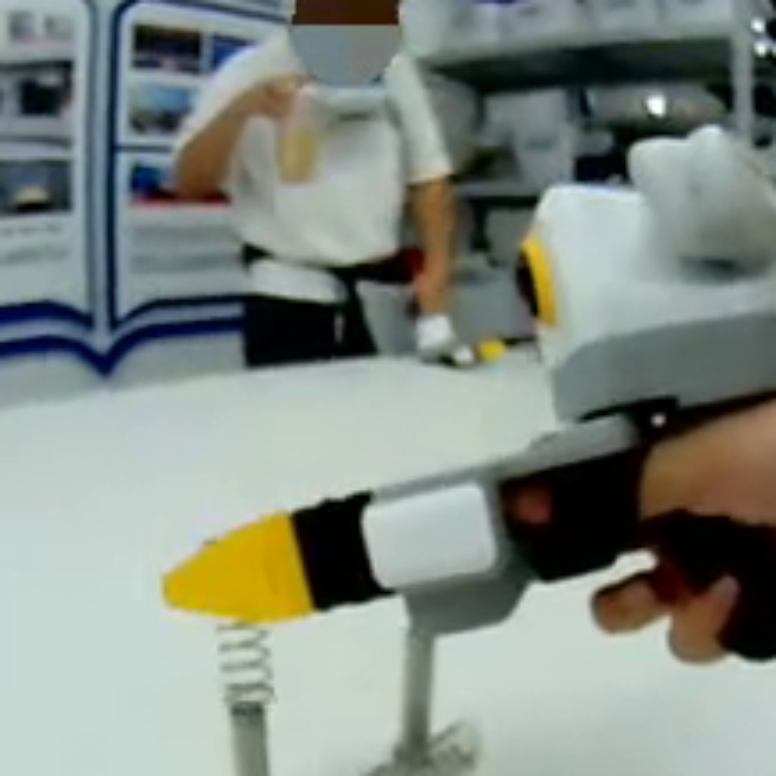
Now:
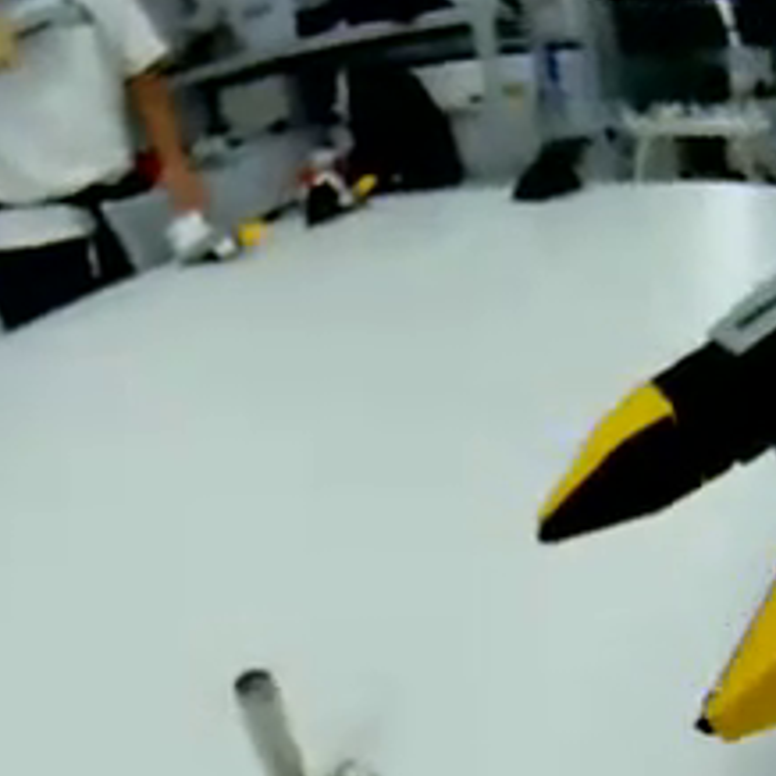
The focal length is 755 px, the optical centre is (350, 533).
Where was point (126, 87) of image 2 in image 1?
[410, 188]
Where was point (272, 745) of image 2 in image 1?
[414, 689]
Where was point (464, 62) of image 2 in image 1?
hidden
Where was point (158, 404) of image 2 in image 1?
[376, 462]
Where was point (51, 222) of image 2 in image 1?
[310, 283]
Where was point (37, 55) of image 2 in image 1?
[343, 135]
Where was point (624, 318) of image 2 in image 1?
out of view
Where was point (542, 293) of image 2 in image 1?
hidden
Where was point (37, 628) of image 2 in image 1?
hidden
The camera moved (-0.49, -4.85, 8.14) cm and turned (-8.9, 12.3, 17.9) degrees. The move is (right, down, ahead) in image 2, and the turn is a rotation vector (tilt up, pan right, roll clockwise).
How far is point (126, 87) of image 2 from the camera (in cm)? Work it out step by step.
Match in image 1: (410, 188)
Lens distortion: too large to triangulate
Depth ≈ 128.2 cm
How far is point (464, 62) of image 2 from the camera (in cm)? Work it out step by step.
Match in image 1: hidden, so can't triangulate
Depth ≈ 316.9 cm
